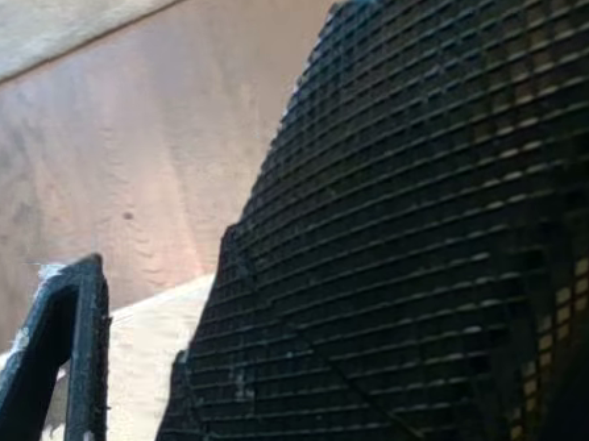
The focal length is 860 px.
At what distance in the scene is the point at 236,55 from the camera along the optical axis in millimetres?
1616

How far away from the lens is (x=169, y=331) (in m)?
0.345

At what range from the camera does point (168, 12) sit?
171.9 centimetres

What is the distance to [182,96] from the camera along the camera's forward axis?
1.596 m

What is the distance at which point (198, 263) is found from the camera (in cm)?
139.8

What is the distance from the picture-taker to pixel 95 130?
5.253 feet

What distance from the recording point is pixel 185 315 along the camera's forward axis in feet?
1.146

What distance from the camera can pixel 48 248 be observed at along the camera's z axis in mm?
1478

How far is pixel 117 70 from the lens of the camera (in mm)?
1670
